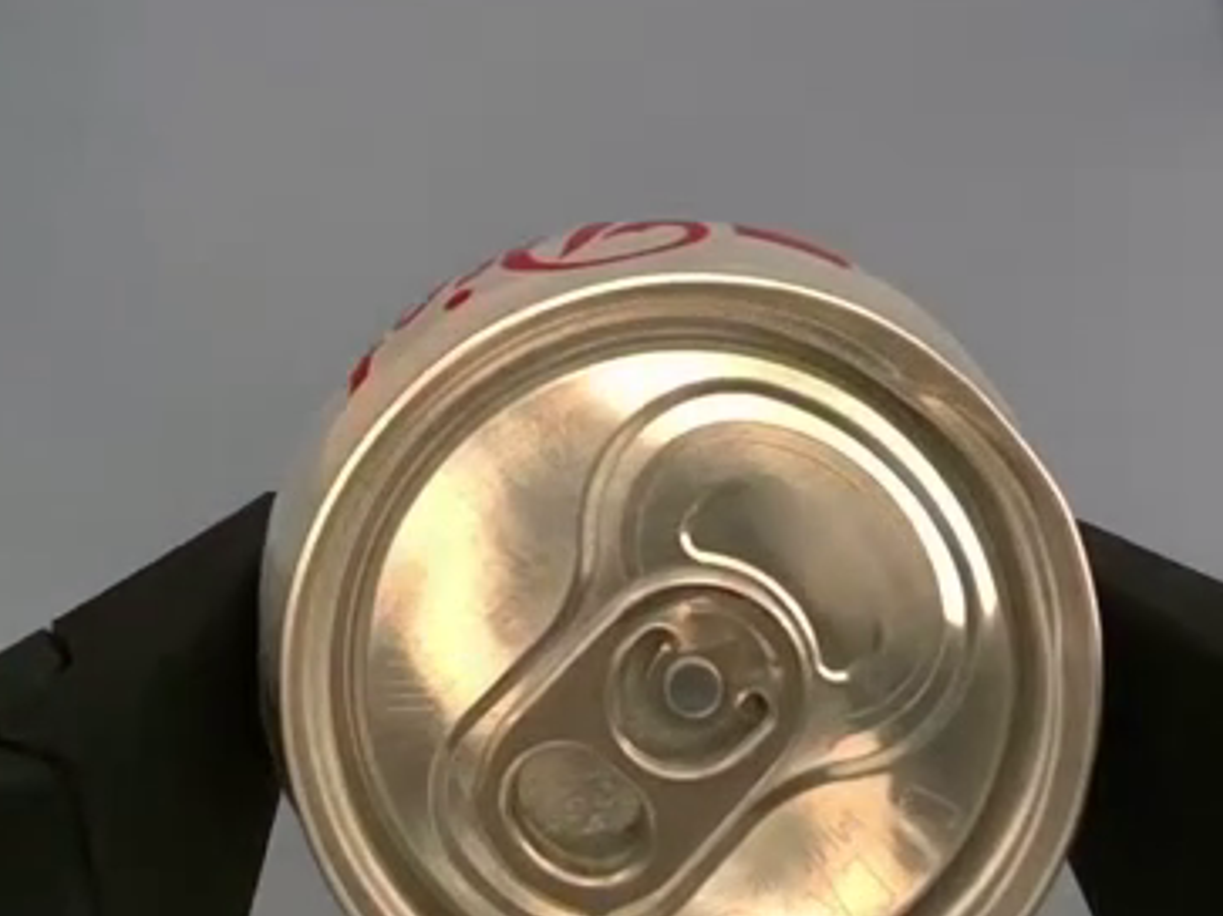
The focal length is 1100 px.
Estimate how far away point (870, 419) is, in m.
0.070
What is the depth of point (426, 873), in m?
0.067
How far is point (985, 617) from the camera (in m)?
0.070
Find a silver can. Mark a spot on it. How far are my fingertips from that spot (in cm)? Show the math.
Where the fingertips would meet: at (646, 545), depth: about 11.0 cm
Silver can: at (682, 617), depth: about 6.9 cm
Ahead = object depth - fingertip depth = 6.9 - 11.0 = -4.1 cm
Right of the fingertips: about -0.1 cm
Down from the fingertips: about -0.2 cm
Total distance = sqrt(ahead^2 + right^2 + down^2) = sqrt((-4.1)^2 + (-0.1)^2 + (-0.2)^2) = 4.1 cm
